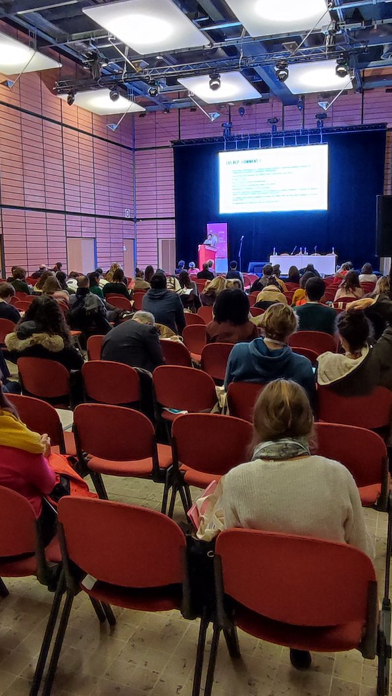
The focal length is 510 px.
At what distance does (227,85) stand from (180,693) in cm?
1359

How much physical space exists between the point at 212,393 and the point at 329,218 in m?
14.2

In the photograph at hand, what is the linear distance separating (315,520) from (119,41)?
1278 centimetres

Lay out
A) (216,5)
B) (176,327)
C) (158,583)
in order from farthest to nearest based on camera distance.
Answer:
(216,5), (176,327), (158,583)

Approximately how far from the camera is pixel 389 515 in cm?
263

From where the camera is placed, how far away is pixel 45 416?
2781 mm

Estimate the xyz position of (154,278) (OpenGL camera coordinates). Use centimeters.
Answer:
(-46, 77, -567)

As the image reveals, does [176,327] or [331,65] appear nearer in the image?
[176,327]

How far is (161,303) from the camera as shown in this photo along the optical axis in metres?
5.61

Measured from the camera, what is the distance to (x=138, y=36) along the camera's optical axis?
29.8 ft

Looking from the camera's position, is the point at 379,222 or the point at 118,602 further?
the point at 379,222

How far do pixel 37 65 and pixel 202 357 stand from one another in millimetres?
9597

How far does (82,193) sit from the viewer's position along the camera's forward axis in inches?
631

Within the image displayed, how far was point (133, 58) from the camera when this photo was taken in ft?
41.1

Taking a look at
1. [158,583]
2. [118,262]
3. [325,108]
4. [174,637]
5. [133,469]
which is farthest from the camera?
[118,262]

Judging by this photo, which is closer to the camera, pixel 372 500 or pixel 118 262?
pixel 372 500

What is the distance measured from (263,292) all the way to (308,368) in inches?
122

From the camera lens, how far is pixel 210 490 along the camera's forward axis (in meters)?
2.16

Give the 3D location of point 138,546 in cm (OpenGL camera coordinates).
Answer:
(-18, -63, -164)

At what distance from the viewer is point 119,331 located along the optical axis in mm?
4020

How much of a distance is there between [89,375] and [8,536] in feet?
5.96

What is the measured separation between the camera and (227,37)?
1192 cm

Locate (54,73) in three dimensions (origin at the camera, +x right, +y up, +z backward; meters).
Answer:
(-3.95, 7.68, -14.13)
